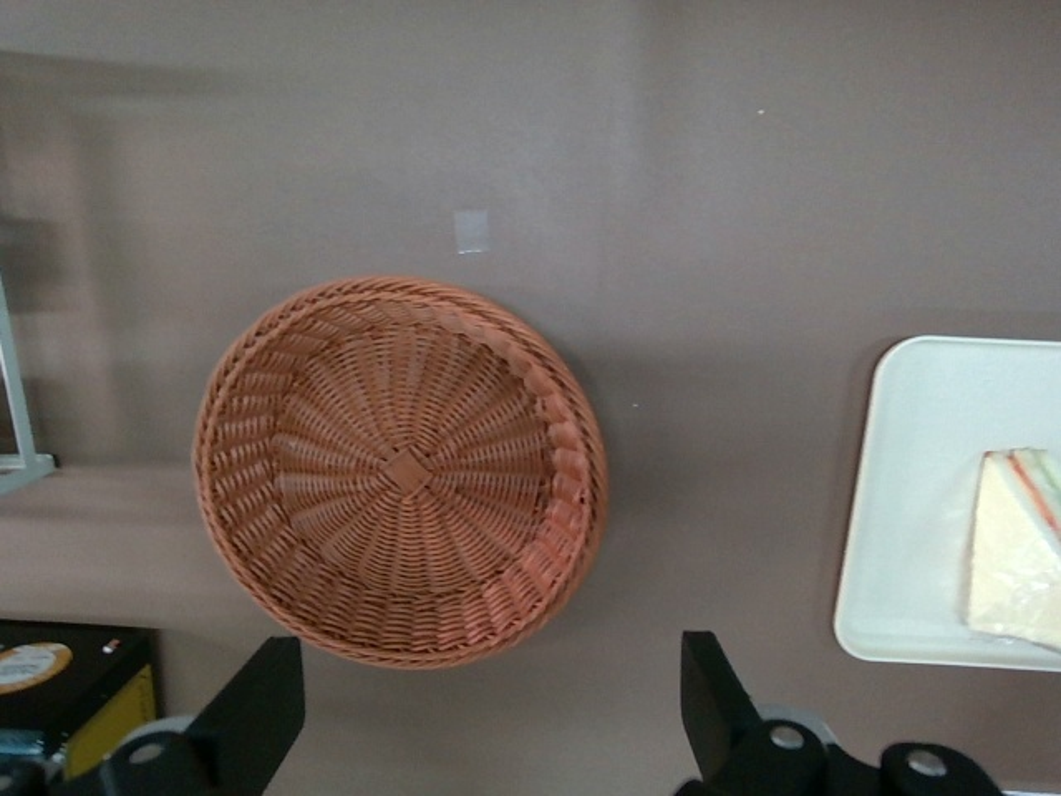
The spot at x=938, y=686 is 0 mm above the tabletop.
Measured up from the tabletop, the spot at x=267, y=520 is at 25 mm.
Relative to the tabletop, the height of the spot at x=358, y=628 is 43 mm.
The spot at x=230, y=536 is 53 mm above the tabletop.
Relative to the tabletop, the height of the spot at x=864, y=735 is 0 mm.
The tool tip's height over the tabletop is 333 mm.
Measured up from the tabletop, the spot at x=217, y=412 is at 56 mm.
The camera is 480 mm above the tabletop.
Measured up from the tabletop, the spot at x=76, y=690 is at 86 mm.
